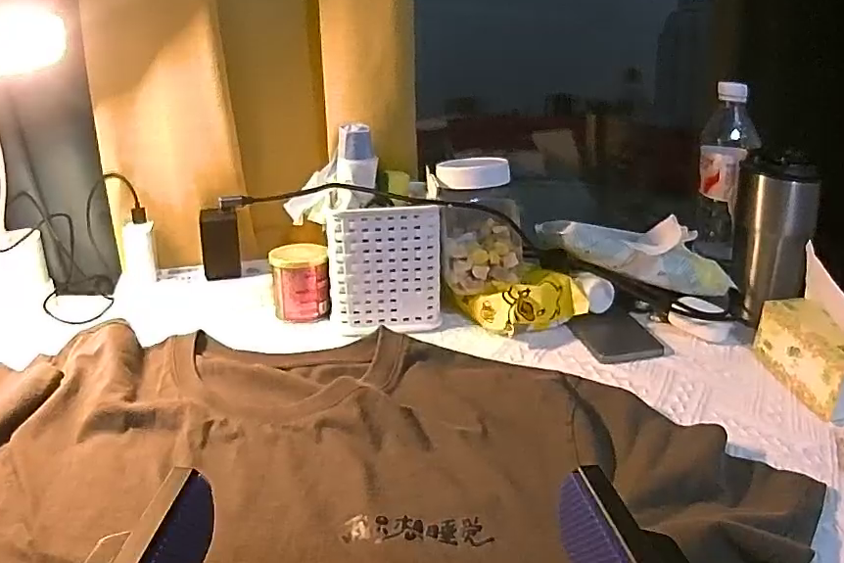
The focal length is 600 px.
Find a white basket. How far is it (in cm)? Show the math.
Position in the image: (384, 255)
Edge pixels: (329, 270), (440, 266)
Size in the image = sqrt((440 - 329)^2 + (270 - 266)^2) = 111 px
Real size ≈ 9.5 cm
Distance = focal length * real size / size in the image = 600 * 9.5 / 111 = 51.4 cm
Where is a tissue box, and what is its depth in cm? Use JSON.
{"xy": [835, 374], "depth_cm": 35.4}
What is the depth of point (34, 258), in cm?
58.3
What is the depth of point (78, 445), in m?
0.366
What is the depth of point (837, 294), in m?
0.366
